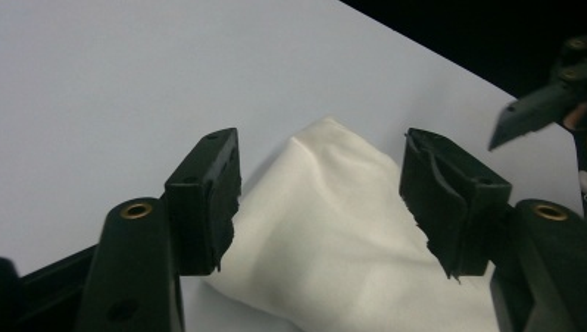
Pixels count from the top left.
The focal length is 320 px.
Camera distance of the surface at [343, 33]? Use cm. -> ~35.5 centimeters
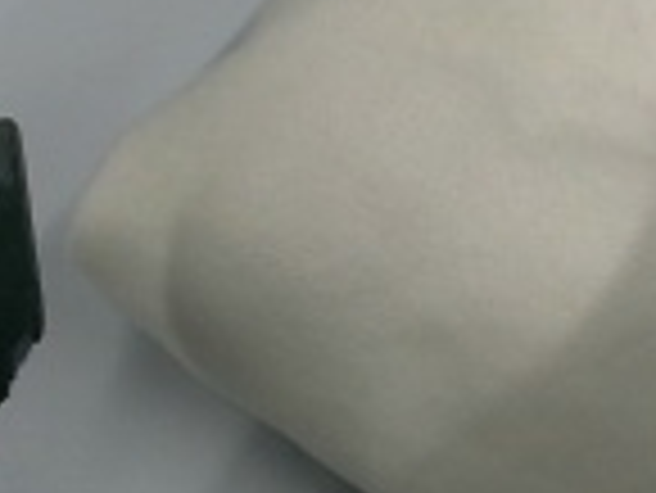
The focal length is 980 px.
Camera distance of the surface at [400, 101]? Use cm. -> ~11.5 centimeters
